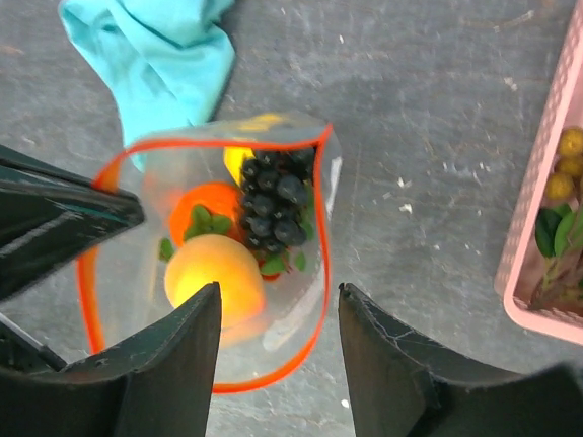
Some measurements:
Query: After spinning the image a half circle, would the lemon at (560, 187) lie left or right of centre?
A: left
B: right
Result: A
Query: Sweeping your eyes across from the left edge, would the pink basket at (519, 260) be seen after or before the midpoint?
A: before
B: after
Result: B
